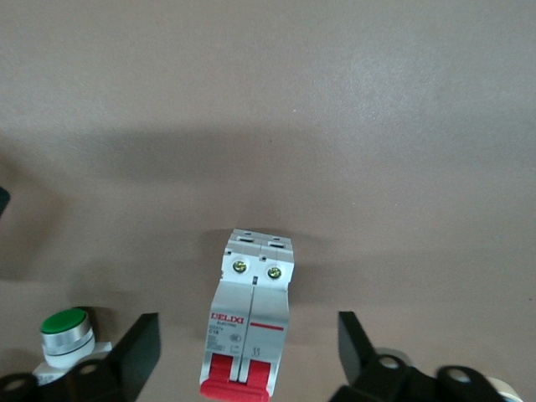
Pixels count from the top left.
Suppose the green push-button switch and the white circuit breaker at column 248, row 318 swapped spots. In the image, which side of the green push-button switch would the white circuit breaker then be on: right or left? left
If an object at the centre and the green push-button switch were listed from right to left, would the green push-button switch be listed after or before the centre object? after
